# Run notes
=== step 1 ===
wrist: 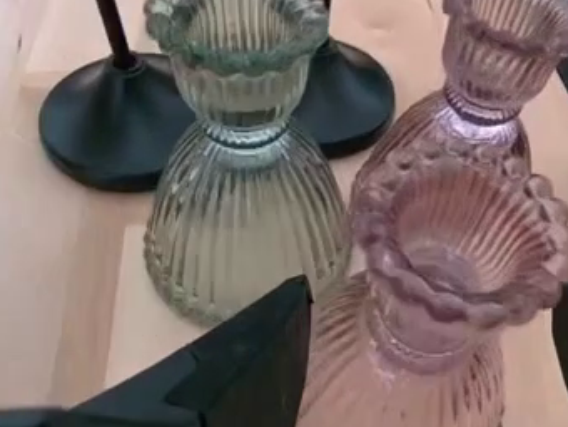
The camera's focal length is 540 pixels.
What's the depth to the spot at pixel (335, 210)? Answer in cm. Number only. 17
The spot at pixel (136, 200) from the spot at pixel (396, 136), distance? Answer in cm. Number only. 9
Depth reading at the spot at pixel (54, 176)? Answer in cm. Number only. 21
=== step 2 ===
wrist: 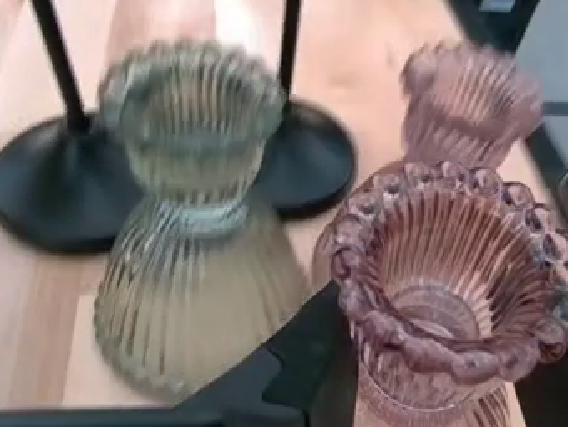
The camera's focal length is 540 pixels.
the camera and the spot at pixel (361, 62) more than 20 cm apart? yes
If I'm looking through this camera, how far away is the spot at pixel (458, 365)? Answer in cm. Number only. 7
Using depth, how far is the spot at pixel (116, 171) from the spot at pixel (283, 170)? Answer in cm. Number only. 6
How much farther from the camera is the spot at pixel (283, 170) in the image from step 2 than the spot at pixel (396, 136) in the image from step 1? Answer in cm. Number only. 5
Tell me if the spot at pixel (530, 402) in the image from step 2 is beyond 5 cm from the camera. yes
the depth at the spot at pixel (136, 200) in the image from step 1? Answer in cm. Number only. 20
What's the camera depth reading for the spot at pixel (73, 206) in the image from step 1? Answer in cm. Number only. 20
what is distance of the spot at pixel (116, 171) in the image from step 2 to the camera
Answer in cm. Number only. 21
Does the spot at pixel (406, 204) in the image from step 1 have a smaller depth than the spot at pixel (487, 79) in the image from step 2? yes
